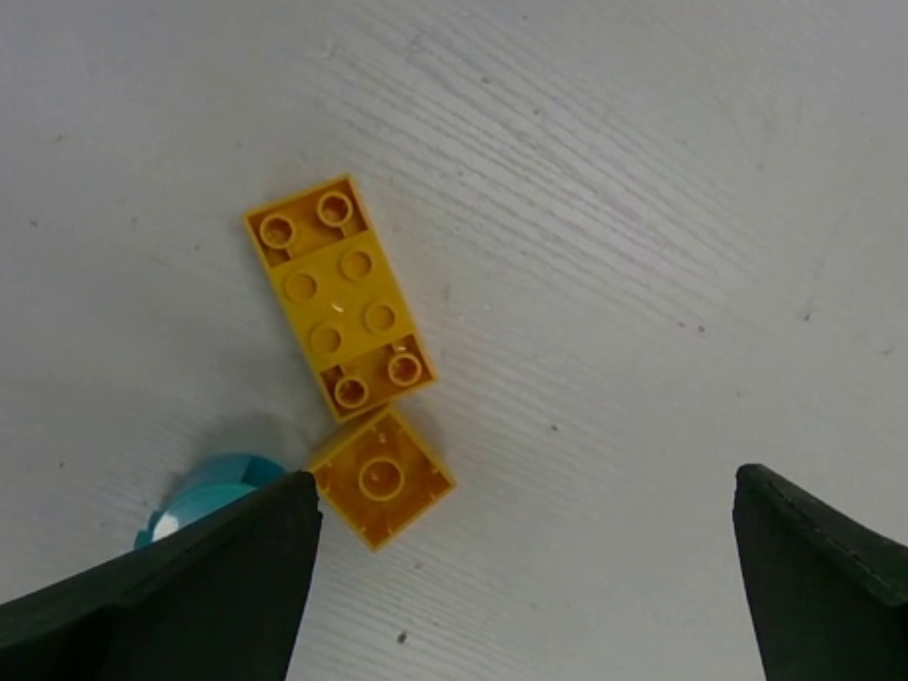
### how far is the yellow-green lego @ (314, 239) away from the gripper tips
(A) 5 centimetres
(B) 11 centimetres
B

